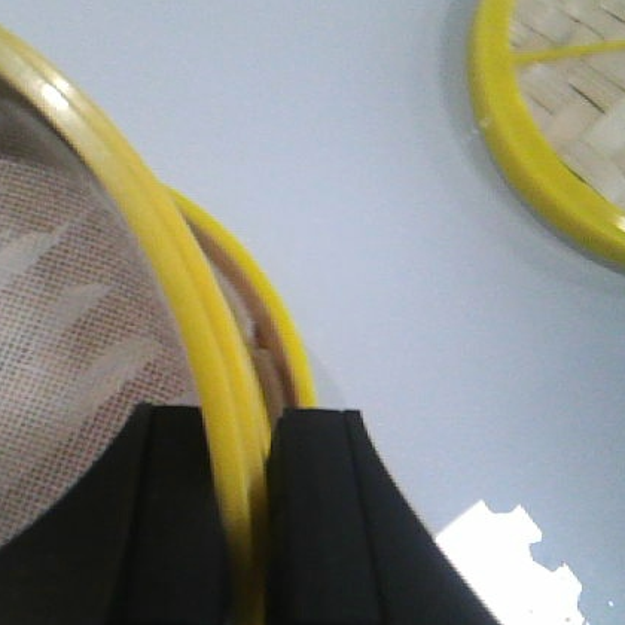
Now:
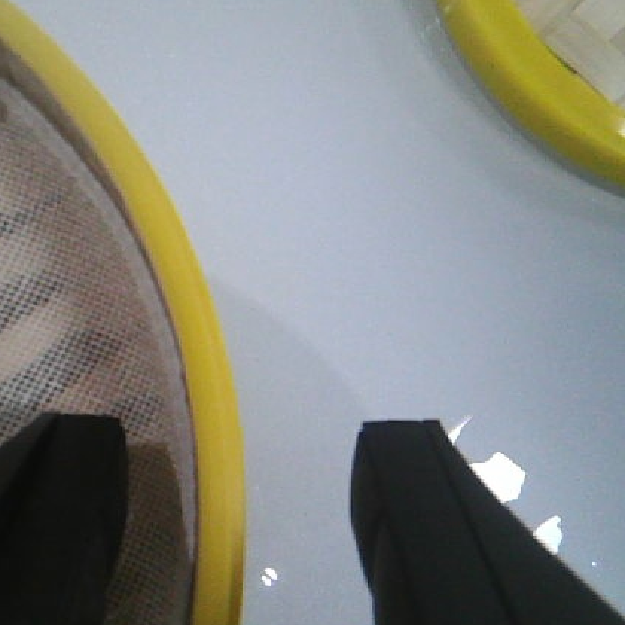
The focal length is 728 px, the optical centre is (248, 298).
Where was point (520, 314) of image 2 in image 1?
[541, 361]
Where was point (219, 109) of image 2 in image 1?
[314, 199]
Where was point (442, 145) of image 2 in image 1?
[481, 230]
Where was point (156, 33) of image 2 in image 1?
[269, 142]
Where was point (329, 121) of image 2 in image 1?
[395, 210]
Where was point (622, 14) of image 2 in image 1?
[618, 138]
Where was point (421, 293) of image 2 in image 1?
[465, 341]
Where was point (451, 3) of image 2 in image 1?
[487, 121]
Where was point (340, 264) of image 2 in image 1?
[403, 316]
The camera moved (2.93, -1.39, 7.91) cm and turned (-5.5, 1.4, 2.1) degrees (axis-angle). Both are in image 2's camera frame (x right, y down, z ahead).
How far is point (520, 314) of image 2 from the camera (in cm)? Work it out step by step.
Same point in image 1: (541, 361)
Lens distortion: small
Without the rotation = (541, 361) rotated by (5.5, -1.4, -2.1) degrees = (520, 280)
Disparity in y = 280 - 314 = -34 px
Pixels from centre = 280 - 298 = -18 px
Depth = (focal length × move down - pixels from centre × move ahead) / disparity = (728 × (-1.39) - (-18) × 7.91) / (-34) = (-1011.92 - (-142.38)) / (-34) = -869.54 / (-34) = 25.6 cm
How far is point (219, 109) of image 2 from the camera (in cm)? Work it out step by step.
Same point in image 1: (314, 199)
Lens distortion: small
Without the rotation = (314, 199) rotated by (5.5, -1.4, -2.1) degrees = (292, 125)
Disparity in x = 292 - 219 = 73 px
Pixels from centre = 292 - 248 = 44 px
Depth = (focal length × move right - pixels from centre × move ahead) / disparity = (728 × 2.93 - 44 × 7.91) / 73 = (2133.04 - 348.04) / 73 = 1785 / 73 = 24.5 cm
